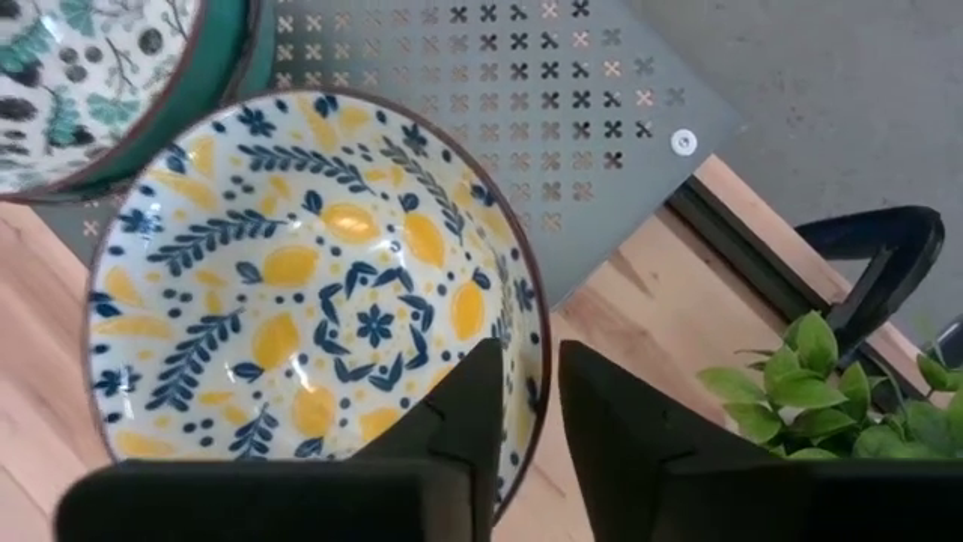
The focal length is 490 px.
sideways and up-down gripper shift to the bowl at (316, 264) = Left: 6 centimetres and up: 1 centimetre
